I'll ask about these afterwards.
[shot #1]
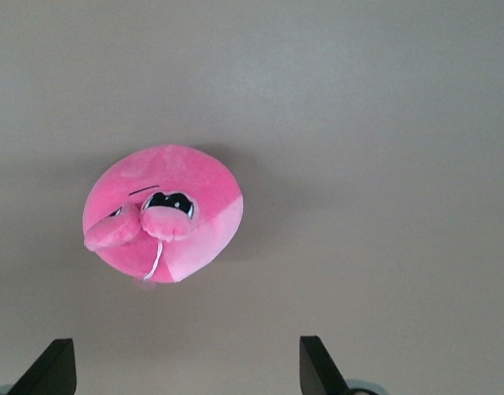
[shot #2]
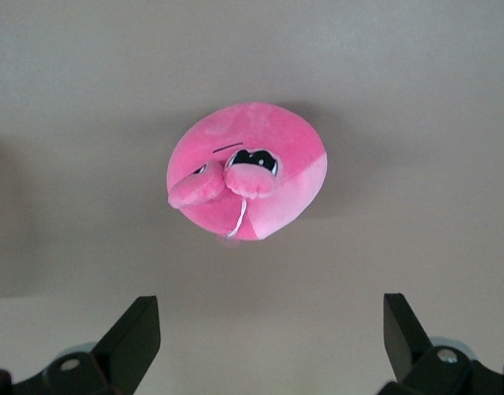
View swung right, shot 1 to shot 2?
no
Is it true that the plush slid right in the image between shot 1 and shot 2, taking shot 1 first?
yes
